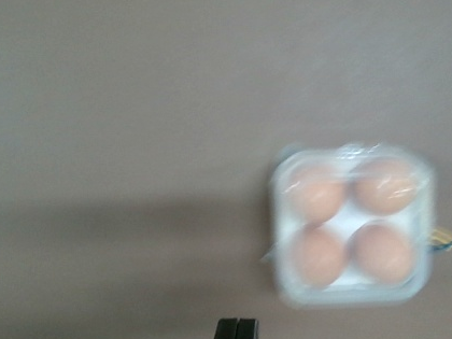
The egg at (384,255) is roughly 1.8 inches across.
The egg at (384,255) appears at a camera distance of 11.0 inches.
